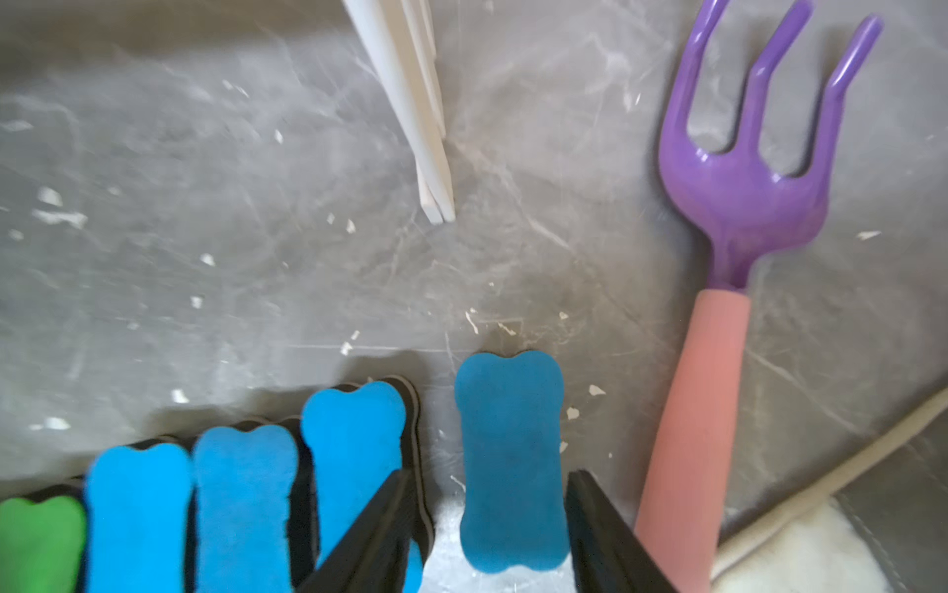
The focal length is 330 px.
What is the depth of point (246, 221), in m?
0.148
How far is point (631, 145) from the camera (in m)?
0.146
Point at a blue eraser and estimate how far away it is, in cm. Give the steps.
Position in the image: (508, 392)
Endpoints: (464, 463), (559, 460)
Size in pixels = sqrt((559 - 464)**2 + (463 - 460)**2) = 95 px
Physical size ~ 3.3 cm
Distance = focal length * physical size / size in pixels = 330 * 3.3 / 95 = 11.5 cm
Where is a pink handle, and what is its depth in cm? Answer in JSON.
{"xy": [686, 480], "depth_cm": 11.7}
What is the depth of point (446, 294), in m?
0.143
